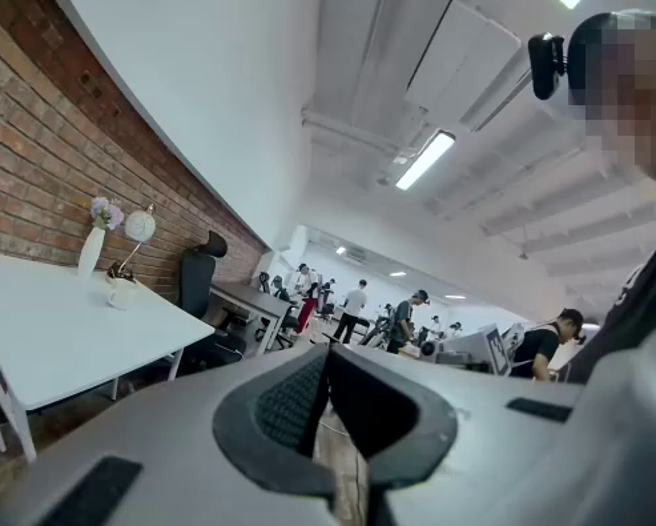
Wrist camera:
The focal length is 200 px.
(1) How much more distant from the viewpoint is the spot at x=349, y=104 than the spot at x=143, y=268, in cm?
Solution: 104
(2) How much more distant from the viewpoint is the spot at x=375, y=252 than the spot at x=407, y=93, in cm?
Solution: 246
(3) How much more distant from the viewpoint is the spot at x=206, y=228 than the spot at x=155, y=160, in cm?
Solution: 74
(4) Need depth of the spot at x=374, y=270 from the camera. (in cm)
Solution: 499
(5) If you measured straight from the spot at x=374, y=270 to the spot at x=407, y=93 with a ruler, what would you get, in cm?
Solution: 408
